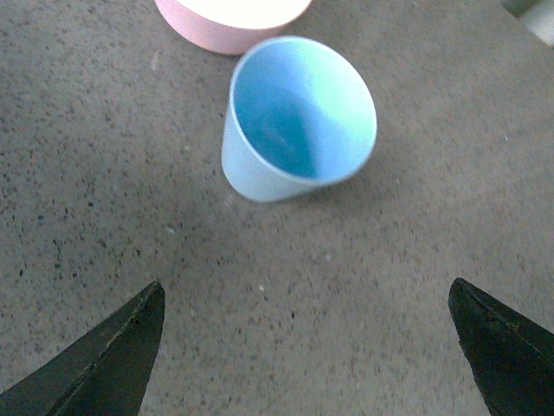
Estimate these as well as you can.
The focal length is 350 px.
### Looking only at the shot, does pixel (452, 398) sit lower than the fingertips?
yes

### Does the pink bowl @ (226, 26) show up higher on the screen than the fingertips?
yes

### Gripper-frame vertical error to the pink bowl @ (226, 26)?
6.3 centimeters up

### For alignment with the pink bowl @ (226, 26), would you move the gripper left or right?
left

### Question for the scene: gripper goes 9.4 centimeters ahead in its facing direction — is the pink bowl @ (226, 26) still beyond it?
yes

